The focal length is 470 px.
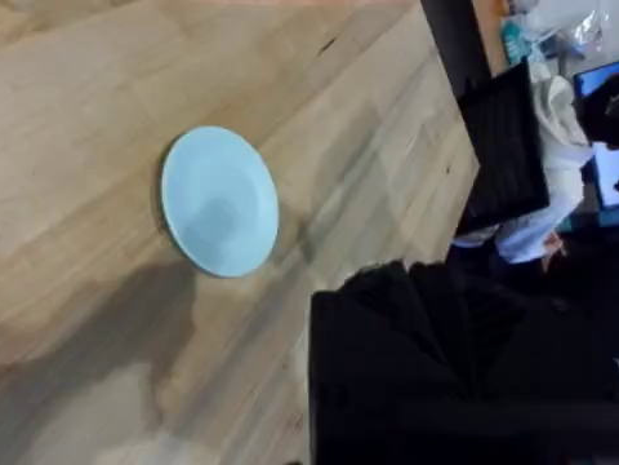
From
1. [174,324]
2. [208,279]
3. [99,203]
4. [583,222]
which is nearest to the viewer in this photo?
[99,203]

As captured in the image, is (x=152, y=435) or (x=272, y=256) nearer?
(x=152, y=435)

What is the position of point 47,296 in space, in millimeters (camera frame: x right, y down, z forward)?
(-140, 34, 247)

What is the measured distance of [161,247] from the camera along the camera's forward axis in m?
0.309

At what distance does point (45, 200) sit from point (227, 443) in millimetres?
200

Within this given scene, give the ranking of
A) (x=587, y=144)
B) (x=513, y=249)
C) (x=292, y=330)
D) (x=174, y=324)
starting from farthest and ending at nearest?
(x=513, y=249) → (x=587, y=144) → (x=292, y=330) → (x=174, y=324)

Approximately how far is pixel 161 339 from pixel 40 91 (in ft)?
0.534

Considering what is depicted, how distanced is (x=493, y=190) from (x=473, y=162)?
0.467 m

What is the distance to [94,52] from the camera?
29.4 centimetres

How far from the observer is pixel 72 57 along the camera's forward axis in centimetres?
28.1

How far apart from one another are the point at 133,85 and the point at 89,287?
0.137 metres

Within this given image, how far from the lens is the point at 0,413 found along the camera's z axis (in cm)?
22.2

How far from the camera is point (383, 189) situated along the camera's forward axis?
572 millimetres

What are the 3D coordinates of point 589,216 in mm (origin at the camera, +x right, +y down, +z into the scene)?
(1227, -70, 2083)

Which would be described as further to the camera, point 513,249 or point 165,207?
point 513,249

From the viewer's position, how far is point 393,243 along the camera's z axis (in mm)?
572

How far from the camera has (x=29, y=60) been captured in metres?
0.260

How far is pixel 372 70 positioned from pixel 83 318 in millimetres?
465

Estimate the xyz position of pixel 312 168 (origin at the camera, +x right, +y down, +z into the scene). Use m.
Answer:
(0.003, -0.063, 0.462)

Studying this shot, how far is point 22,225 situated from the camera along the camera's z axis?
24.3 cm

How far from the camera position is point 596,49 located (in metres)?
1.997

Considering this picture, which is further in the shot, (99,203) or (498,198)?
(498,198)

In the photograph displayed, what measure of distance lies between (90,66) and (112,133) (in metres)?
0.043
